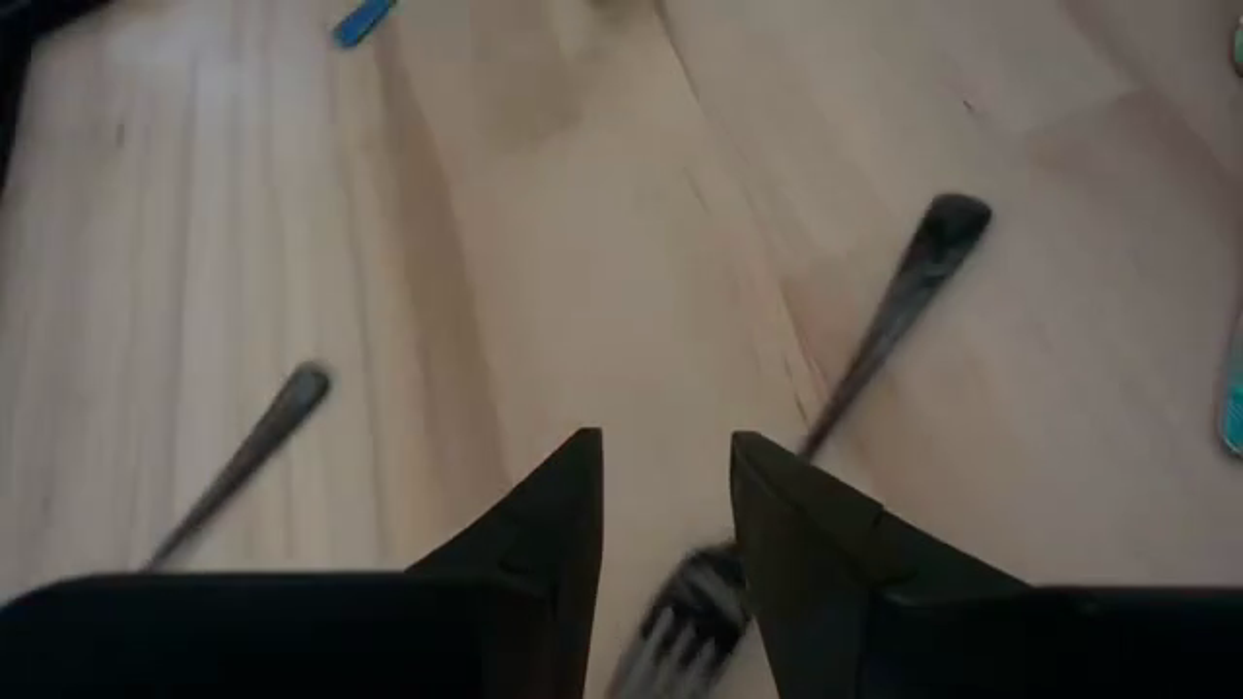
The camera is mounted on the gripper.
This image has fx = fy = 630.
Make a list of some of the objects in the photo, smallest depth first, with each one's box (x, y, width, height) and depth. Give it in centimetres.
1. metal fork: [608, 194, 384, 505], 17.8 cm
2. metal utensil: [142, 363, 190, 210], 25.5 cm

